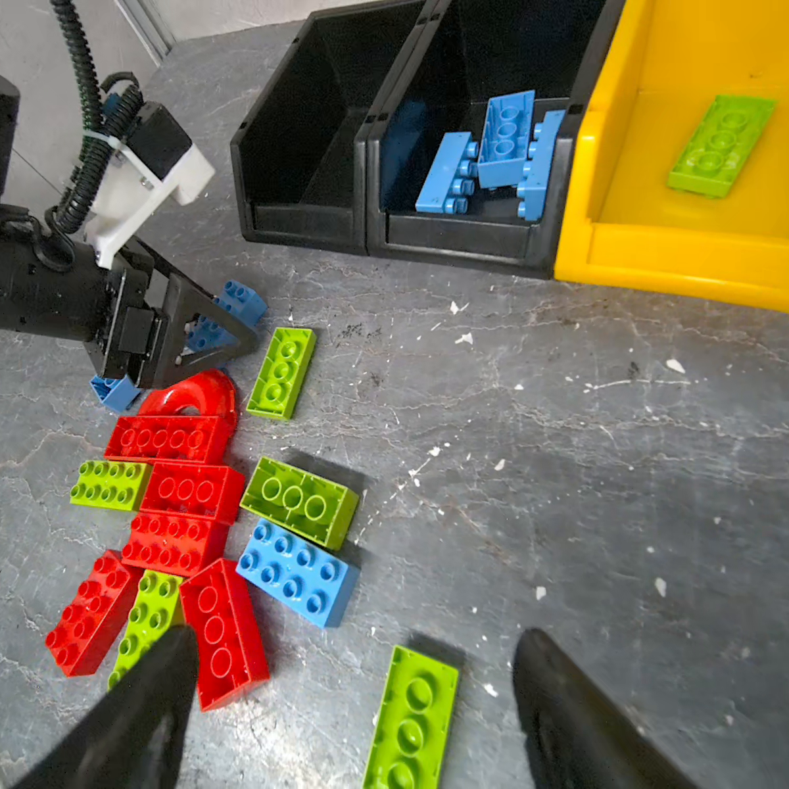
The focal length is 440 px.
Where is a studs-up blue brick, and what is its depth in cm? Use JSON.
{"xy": [302, 576], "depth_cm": 23.8}
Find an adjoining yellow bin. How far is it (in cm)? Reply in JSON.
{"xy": [784, 244], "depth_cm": 19.4}
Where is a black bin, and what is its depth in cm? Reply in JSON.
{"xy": [298, 146], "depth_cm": 38.2}
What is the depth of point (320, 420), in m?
0.30
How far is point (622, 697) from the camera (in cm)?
18.7
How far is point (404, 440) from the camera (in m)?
0.27
